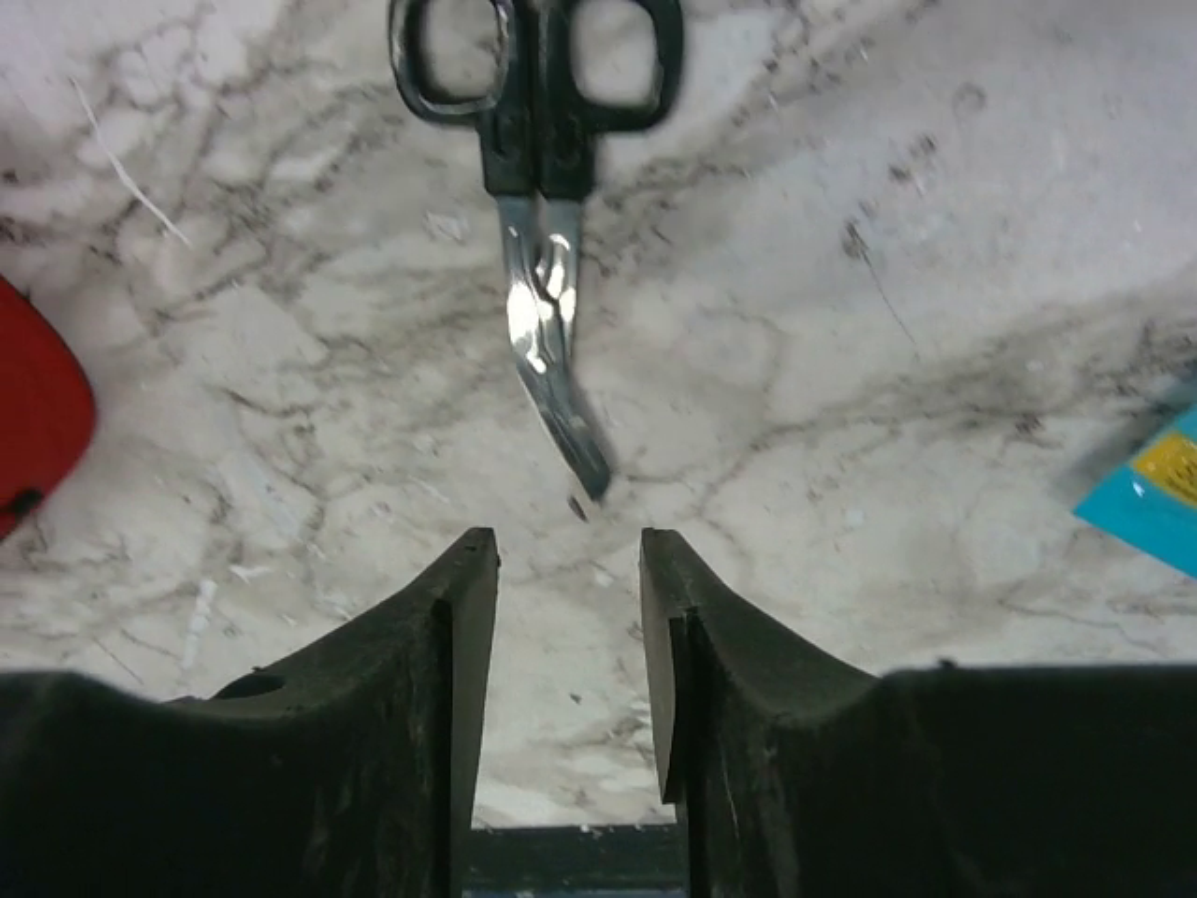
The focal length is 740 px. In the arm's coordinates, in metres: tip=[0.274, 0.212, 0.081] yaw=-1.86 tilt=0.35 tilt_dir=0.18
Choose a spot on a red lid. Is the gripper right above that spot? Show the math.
Red lid: at (47, 406)
Going straight down, the gripper lands at: (612, 389)
Offset right in the picture ≈ -0.162 m
Offset up in the picture ≈ -0.007 m
Picture right, in the arm's axes = (cos(yaw), sin(yaw)) = (cos(-1.86), sin(-1.86)) = (-0.285, -0.958)
Picture up, in the arm's axes = (-sin(yaw), cos(yaw)) = (0.958, -0.285)
Move = offset right × picture right + offset up × picture up = -0.162 × (-0.285, -0.958) + (-0.007) × (0.958, -0.285) = (0.039, 0.157) m
New position = tip + move = (0.274, 0.212) + (0.039, 0.157) = (0.313, 0.369) m
Distance to move = √(0.039² + 0.157²) = 0.162 m
Lined up (within 0.02 m)? 0.162 ≥ 0.02, so no
